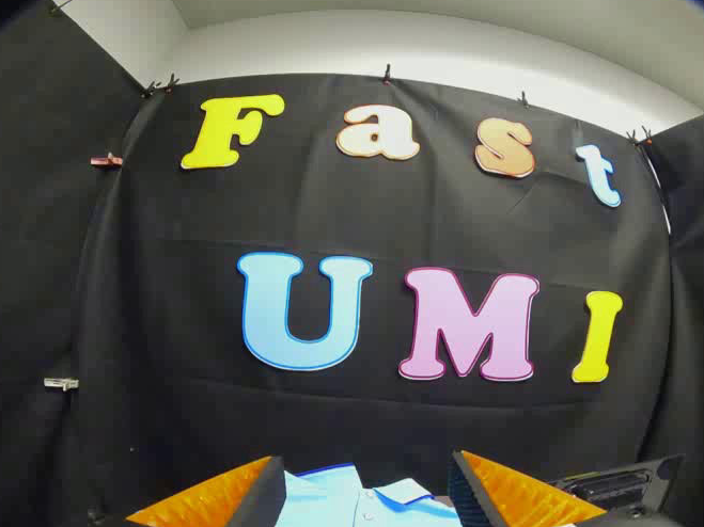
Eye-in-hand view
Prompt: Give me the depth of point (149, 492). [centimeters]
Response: Roughly 65.0 cm

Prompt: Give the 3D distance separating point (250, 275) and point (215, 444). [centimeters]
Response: Roughly 50.9 cm

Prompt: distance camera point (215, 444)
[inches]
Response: Roughly 28.1 in

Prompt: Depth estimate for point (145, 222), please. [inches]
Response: Roughly 32.0 in

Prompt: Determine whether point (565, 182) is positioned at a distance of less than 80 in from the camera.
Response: Yes

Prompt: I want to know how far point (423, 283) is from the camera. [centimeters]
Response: Roughly 83.7 cm

